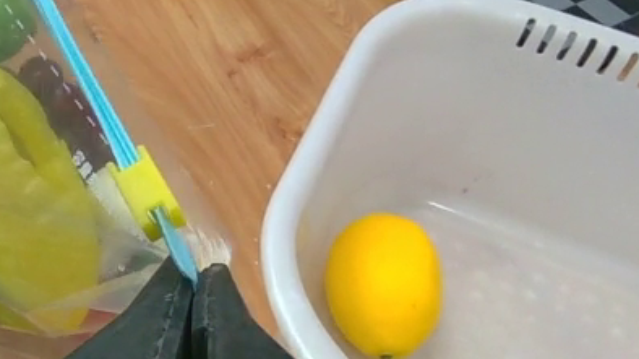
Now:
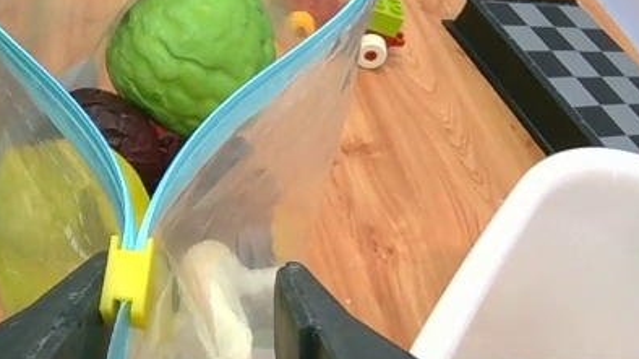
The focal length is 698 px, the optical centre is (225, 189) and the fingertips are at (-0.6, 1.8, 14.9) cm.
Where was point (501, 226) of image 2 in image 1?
[338, 86]
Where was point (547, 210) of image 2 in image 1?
[383, 59]
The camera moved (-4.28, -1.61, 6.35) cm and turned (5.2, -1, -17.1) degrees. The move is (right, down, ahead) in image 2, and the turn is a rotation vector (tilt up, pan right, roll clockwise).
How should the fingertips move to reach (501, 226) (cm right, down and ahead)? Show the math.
Match in image 1: (338, 86)
Lens distortion: small
Corrected for the turn = (338, 86) rotated by (-5.2, 1, 17.1) degrees = (365, 188)
Parallax in x = 365 - 501 = -136 px
Pixels from centre = 365 - 225 = 140 px
Depth = (focal length * move right - pixels from centre * move ahead) / parallax = (698 * (-4.28) - 140 * 6.35) / (-136) = (-2987.44 - 889) / (-136) = -3876.44 / (-136) = 28.5 cm
Right of the camera = (x - centre x) * depth / focal length = (501 - 225) * 28.5 / 698 = 11.3 cm
Down from the camera = (y - centre y) * depth / focal length = (226 - 189) * 28.5 / 698 = 1.5 cm
From the fingertips = (right, down, depth) - fingertips = (11.3, 1.5, 28.5) - (-0.6, 1.8, 14.9) = (11.9, -0.3, 13.6) cm
If I closed now, would that point be between the fingertips? no
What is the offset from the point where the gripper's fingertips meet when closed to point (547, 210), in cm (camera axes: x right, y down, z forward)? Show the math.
Match in image 1: (383, 59)
Lens distortion: small
Corrected for the turn = (383, 59) rotated by (-5.2, 1, 17.1) degrees = (416, 176)
Parallax in x = 416 - 547 = -131 px
Pixels from centre = 416 - 225 = 191 px
Depth = (focal length * move right - pixels from centre * move ahead) / parallax = (698 * (-4.28) - 191 * 6.35) / (-131) = (-2987.44 - 1212.85) / (-131) = -4200.29 / (-131) = 32.1 cm
Right of the camera = (x - centre x) * depth / focal length = (547 - 225) * 32.1 / 698 = 14.8 cm
Down from the camera = (y - centre y) * depth / focal length = (210 - 189) * 32.1 / 698 = 1.0 cm
From the fingertips = (right, down, depth) - fingertips = (14.8, 1.0, 32.1) - (-0.6, 1.8, 14.9) = (15.4, -0.8, 17.2) cm
If I closed now, would that point be between the fingertips? no
